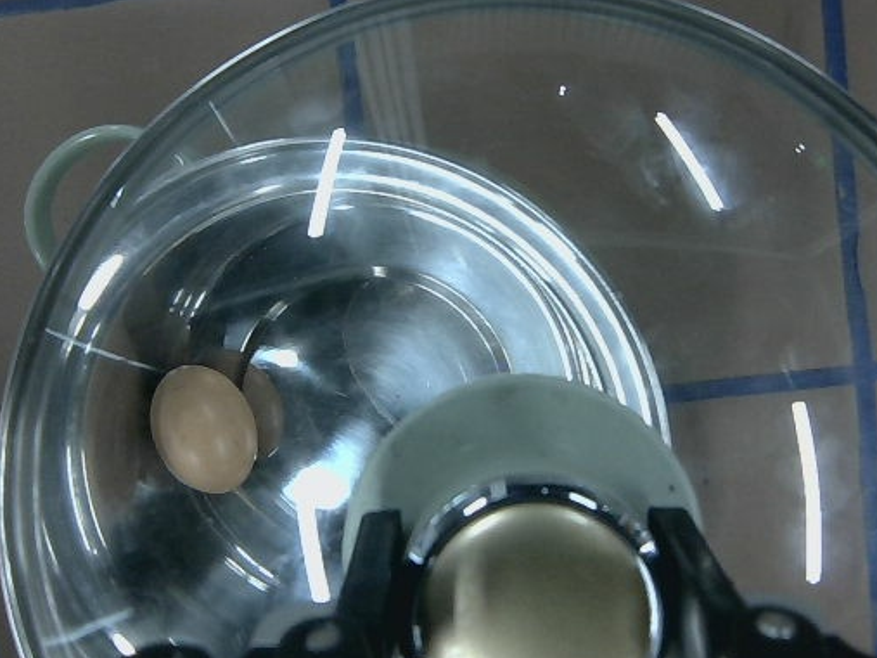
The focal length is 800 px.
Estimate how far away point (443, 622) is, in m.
0.135
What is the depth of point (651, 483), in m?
0.159
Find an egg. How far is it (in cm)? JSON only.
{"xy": [201, 418], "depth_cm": 31.5}
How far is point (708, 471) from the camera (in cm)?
41.5
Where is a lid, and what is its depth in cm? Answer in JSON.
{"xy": [443, 186], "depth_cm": 26.1}
